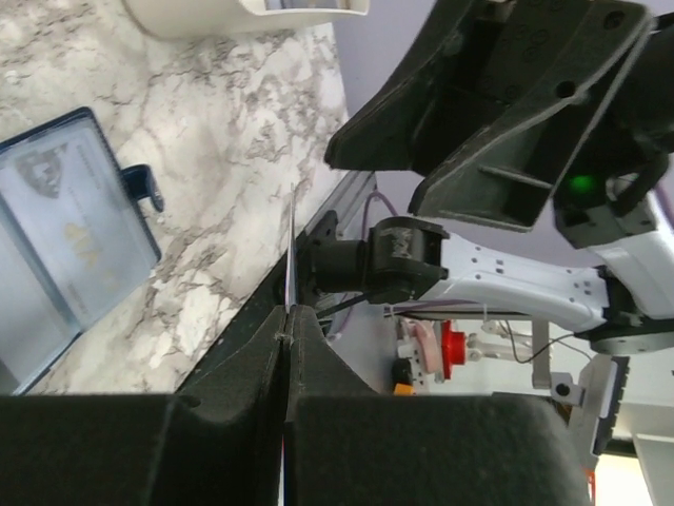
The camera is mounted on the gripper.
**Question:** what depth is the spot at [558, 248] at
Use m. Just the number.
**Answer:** 0.787

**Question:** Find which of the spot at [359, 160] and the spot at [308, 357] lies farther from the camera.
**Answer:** spot at [359, 160]

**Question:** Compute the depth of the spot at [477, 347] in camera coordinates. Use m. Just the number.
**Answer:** 1.549

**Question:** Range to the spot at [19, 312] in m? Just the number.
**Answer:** 0.200

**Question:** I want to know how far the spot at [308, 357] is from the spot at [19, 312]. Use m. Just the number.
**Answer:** 0.174

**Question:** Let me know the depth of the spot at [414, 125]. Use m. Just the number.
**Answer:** 0.236

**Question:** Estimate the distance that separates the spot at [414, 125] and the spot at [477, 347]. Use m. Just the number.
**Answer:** 1.433

